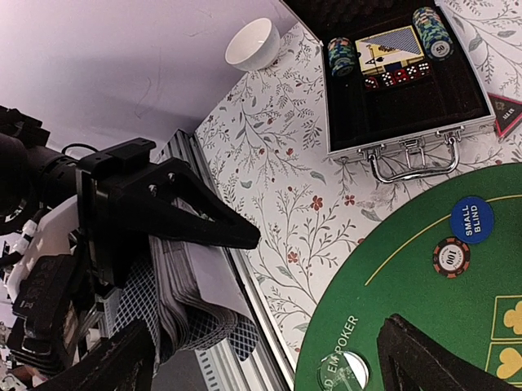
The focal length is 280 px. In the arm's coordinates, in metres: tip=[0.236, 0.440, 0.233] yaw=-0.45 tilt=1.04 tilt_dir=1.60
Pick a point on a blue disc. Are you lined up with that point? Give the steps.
Blue disc: at (471, 220)
Going straight down, the gripper lands at: (395, 311)
Gap right in the image ≈ 0.096 m
Gap up in the image ≈ 0.074 m
Image right, in the arm's axes = (cos(yaw), sin(yaw)) = (cos(-0.45), sin(-0.45)) = (0.900, -0.435)
Image up, in the arm's axes = (-sin(yaw), cos(yaw)) = (0.435, 0.900)
Move = gap right · image right + gap up · image up = 0.096 · (0.900, -0.435) + 0.074 · (0.435, 0.900) = (0.119, 0.025) m
Target = tip + move = (0.236, 0.440) + (0.119, 0.025) = (0.355, 0.465) m
Distance to move = √(0.119² + 0.025²) = 0.122 m
Lined up (within 0.02 m)? 0.122 ≥ 0.02, so no
